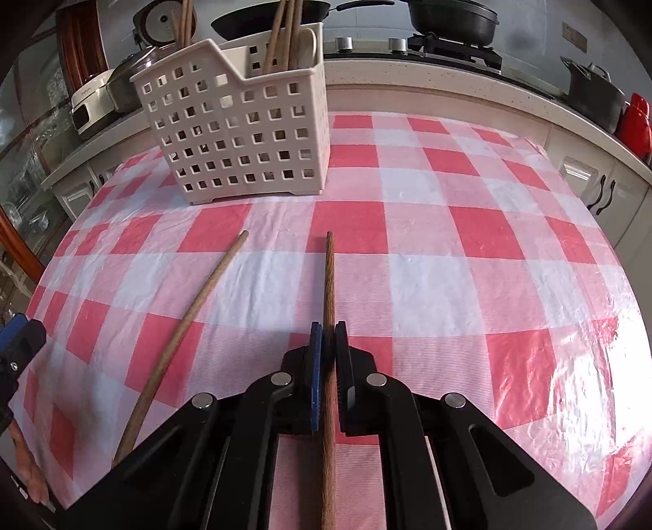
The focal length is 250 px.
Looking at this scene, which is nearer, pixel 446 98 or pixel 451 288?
pixel 451 288

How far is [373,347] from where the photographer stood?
0.126 m

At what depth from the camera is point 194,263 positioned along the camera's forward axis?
0.174 m

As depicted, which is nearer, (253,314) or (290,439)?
(290,439)

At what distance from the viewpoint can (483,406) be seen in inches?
3.84

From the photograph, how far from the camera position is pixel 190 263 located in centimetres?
17.4

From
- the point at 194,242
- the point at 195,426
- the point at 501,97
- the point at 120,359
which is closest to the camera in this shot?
the point at 195,426

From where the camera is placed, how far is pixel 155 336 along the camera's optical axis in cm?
13.8

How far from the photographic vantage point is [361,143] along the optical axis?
0.891 feet

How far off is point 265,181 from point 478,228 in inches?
7.05

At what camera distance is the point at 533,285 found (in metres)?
0.136

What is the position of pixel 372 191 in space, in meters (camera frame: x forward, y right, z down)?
(0.209, 0.039, -0.068)

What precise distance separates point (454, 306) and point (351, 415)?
9.8 centimetres

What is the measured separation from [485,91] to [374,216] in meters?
0.330

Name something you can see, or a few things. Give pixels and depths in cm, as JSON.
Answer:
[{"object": "chopstick", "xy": [329, 277], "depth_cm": 15.1}, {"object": "basket", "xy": [245, 135], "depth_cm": 16.4}]

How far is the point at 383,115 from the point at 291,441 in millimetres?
412

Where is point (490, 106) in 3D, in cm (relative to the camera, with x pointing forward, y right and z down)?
(28.8, 27.2, -27.3)

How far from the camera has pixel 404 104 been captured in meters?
0.327
